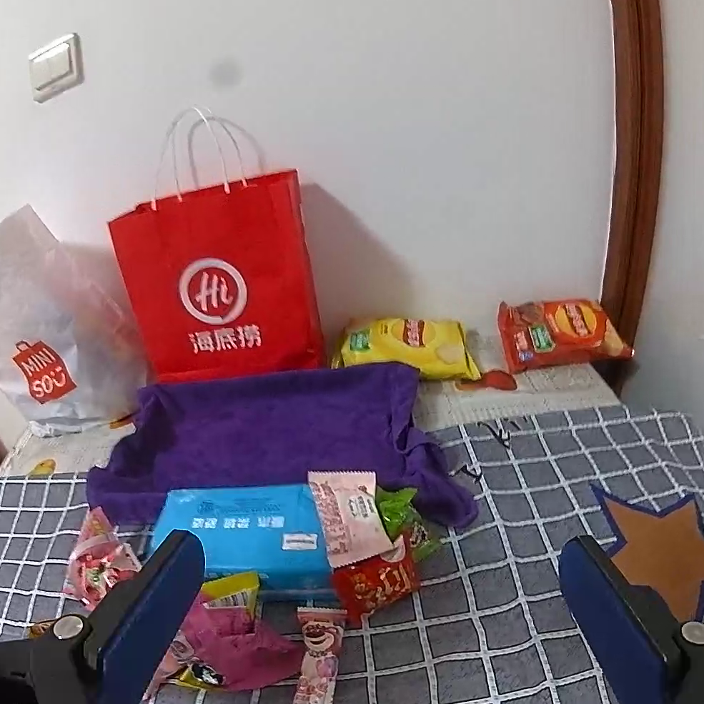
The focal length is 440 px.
> Can you tell me whether the red paper bag at 214,266 or the orange chip bag at 540,334 is smaller in real life? Answer in JSON.
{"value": "orange chip bag"}
> Check this for me: is the pink snack packet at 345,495 wider than 3 in? Answer in JSON.
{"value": false}
> I need the pink snack packet at the orange chip bag at 540,334. Do I move it left or right in the picture? Answer in JSON.
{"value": "right"}
> Imagine someone sliding the blue tissue pack over to the orange chip bag at 540,334. Right or left, in the image? Answer in JSON.
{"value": "right"}
> To reach the red paper bag at 214,266, does the pink snack packet need to go left or right, judging by the image? Answer in JSON.
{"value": "left"}
> If the gripper picked up the pink snack packet, would it bring it closer to the camera or farther from the camera to place it at the orange chip bag at 540,334? Answer in JSON.
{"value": "farther"}
> The red paper bag at 214,266: which way does the yellow chip bag at 433,347 have to move to get there, right or left? Answer in JSON.
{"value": "left"}
